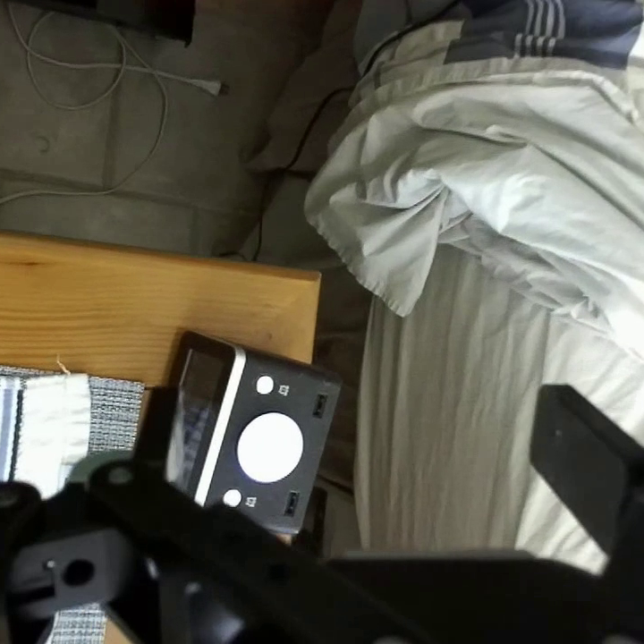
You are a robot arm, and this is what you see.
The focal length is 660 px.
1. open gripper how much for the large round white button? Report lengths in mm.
39
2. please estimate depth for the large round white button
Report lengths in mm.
363
